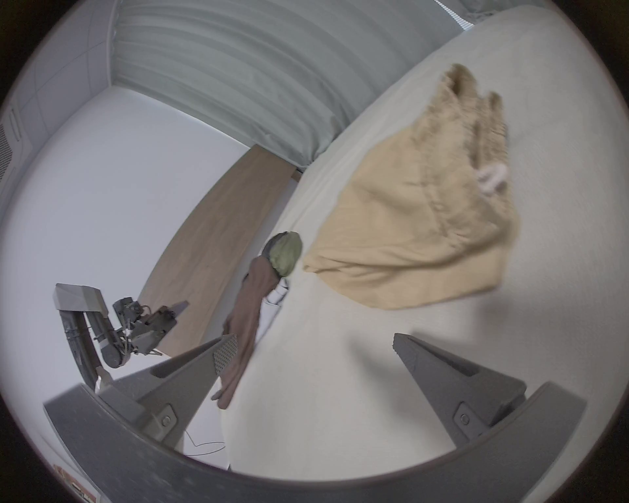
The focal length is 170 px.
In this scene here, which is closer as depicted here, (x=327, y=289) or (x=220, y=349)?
(x=220, y=349)

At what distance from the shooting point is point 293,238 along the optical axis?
444mm

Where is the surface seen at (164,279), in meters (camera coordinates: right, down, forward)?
(-0.764, 0.140, 0.691)

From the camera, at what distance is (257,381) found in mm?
255

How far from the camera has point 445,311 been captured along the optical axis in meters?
0.09

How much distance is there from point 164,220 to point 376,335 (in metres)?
1.16

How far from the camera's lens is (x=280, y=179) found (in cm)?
118.9

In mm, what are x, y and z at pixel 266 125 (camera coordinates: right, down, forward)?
(-345, -926, 1042)

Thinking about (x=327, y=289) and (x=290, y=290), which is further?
(x=290, y=290)

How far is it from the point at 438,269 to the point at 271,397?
0.882ft

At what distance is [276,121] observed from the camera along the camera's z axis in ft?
3.31

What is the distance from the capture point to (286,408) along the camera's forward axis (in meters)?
0.16

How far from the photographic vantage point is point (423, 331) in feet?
0.32

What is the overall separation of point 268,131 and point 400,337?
4.711ft

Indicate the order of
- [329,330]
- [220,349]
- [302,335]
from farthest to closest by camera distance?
[302,335] → [329,330] → [220,349]

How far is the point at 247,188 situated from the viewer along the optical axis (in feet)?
3.44

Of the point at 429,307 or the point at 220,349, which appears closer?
the point at 220,349

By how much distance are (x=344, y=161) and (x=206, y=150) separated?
114.1 cm

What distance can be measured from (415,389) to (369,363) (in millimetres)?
45

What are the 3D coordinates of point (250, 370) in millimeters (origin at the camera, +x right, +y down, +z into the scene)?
(-136, 252, 305)

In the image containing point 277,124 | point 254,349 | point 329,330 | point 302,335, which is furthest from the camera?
point 277,124

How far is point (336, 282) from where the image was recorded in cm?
18.3

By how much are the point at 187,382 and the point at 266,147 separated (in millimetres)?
1445
